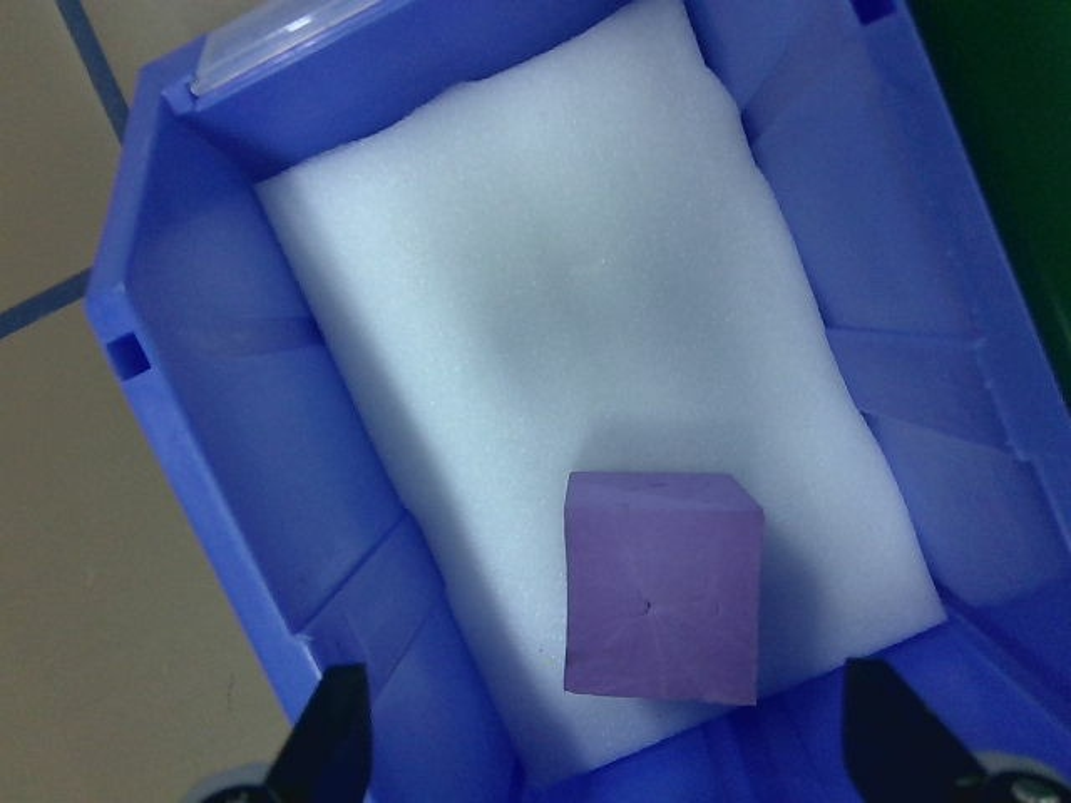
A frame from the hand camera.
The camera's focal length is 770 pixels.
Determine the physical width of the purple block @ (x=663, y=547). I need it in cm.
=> Just about 5.6 centimetres.
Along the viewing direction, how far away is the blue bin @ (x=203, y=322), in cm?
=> Maybe 21.8 centimetres.
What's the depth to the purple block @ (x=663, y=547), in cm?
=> Close to 23.1 centimetres.
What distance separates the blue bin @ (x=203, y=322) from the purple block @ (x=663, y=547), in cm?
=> About 14.8 centimetres.
